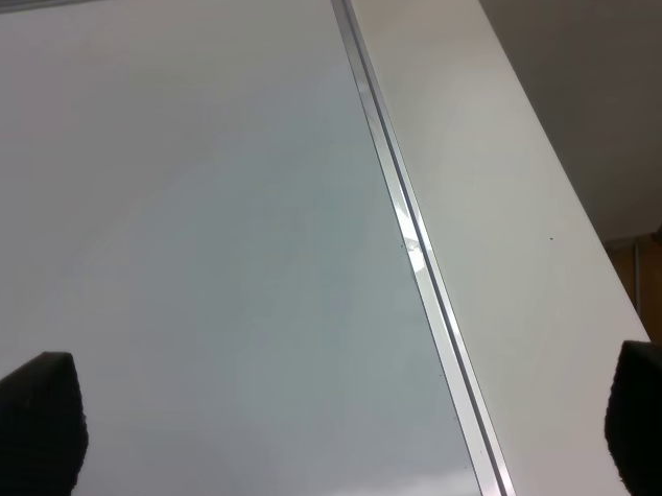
**Question:** What's the camera depth reading for the point at x=134, y=74, in millimeters?
**Answer:** 556

**Question:** In this picture, how far from the camera is the point at x=157, y=270, in millimeters?
**Answer:** 427

**Question:** How far is the point at x=436, y=230 from the point at x=192, y=222, in millimeters?
**Answer:** 174

**Question:** Which is closest to the camera between the point at x=91, y=427 and the point at x=243, y=61?
**Answer:** point at x=91, y=427

**Question:** Guess how far the point at x=192, y=222 is from the lens. [millimeters]
**Answer:** 453

**Question:** Estimate how far the point at x=243, y=61 lies from the point at x=91, y=427 in the physical scene. [millimeters]
**Answer:** 343

**Question:** how far is the point at x=134, y=74 from the point at x=157, y=270 in real life
[millimeters]
**Answer:** 217

**Question:** What's the distance from my viewpoint to the point at x=436, y=230, in millimeters?
**Answer:** 450

